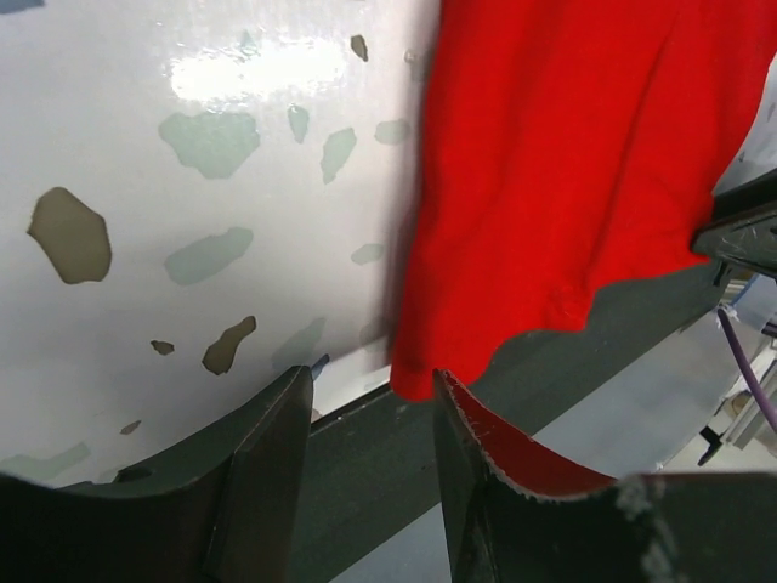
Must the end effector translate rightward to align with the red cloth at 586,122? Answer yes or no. yes
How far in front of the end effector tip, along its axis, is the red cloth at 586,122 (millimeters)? 69 mm
